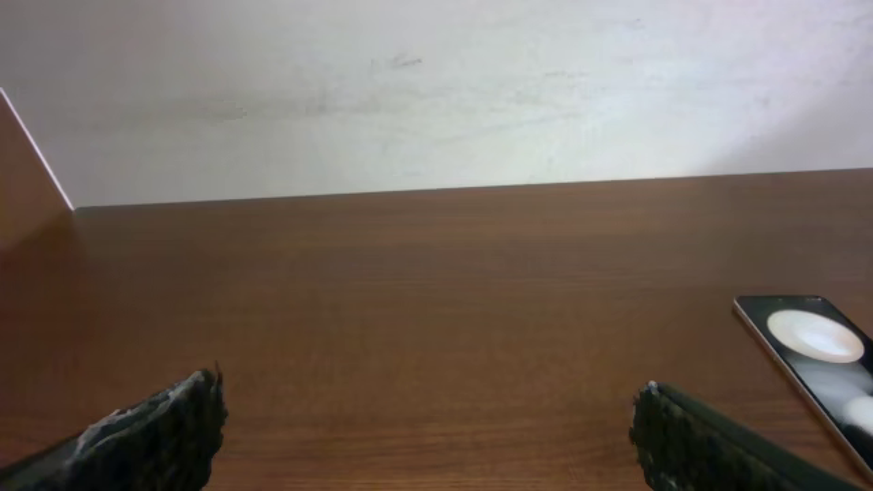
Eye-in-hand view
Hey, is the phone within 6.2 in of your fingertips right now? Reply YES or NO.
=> NO.
